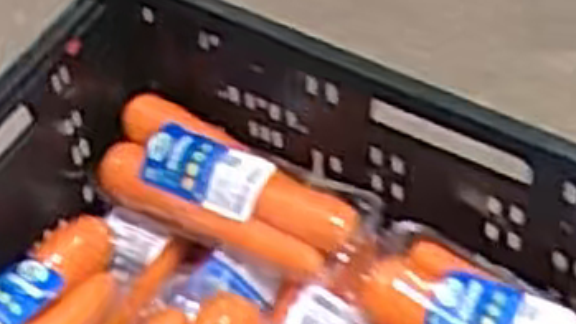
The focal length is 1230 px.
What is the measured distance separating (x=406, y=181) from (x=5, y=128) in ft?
0.983

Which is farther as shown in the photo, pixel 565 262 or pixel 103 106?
pixel 103 106

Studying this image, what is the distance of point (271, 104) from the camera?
965mm

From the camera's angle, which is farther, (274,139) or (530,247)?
(274,139)

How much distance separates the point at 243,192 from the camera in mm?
954

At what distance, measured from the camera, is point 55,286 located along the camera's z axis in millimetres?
919

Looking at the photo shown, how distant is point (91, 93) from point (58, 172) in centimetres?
7.2

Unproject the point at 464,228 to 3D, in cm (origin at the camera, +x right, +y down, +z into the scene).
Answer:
(13.3, 5.1, 93.0)

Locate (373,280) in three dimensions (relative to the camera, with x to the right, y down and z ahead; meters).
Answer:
(0.063, 0.087, 0.908)

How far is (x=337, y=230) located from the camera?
3.043ft

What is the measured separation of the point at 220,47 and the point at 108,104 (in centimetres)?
12.1

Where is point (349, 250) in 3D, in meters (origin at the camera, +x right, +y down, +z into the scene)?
(0.046, 0.066, 0.919)

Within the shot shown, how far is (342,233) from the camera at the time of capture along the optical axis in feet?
3.039

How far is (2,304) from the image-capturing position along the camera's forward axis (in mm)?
901

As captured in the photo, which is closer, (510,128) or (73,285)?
(510,128)

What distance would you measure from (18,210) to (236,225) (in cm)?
18.5

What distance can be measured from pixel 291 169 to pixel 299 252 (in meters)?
0.088

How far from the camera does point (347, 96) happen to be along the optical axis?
0.913m

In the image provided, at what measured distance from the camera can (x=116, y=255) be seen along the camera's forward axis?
1.003 meters

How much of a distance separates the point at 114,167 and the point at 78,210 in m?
0.052

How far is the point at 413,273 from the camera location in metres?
0.897
